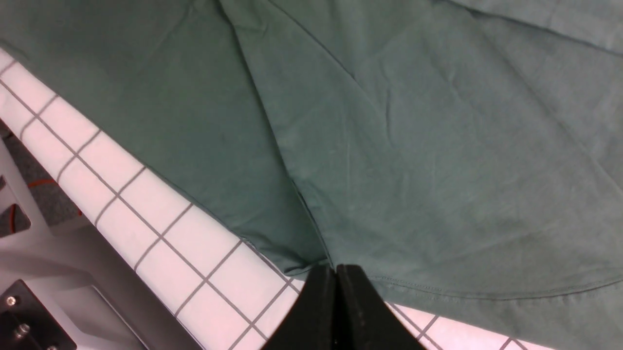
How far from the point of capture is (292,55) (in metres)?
0.353

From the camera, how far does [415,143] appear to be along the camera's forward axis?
1.109 ft

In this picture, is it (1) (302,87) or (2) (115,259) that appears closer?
(1) (302,87)

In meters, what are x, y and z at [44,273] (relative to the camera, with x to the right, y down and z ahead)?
(-0.336, 0.111, 0.539)

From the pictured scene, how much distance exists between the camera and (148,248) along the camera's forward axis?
1.168 ft

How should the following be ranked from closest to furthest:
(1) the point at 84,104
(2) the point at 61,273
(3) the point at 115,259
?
(1) the point at 84,104
(2) the point at 61,273
(3) the point at 115,259

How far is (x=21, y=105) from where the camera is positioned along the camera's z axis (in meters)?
0.375

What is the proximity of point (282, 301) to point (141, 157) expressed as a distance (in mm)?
162

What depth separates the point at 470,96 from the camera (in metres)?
0.338

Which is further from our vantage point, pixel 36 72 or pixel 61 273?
pixel 61 273

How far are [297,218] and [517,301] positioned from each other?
17.2cm

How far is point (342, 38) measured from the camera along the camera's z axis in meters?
0.351

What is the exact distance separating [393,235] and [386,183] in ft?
0.130

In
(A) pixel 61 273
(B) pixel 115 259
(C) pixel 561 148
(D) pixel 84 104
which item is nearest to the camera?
(C) pixel 561 148

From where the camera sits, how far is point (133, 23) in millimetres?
369

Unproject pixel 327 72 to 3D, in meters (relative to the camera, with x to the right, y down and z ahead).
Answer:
(0.005, -0.088, 0.349)

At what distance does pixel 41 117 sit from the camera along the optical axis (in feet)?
1.222

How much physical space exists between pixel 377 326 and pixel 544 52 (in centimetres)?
32.4

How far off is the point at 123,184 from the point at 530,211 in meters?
0.318

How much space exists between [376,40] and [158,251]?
0.241m

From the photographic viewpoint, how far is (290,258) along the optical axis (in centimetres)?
33.6

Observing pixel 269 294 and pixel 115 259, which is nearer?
pixel 269 294

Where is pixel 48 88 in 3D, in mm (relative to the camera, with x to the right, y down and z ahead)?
(-229, -80, 374)
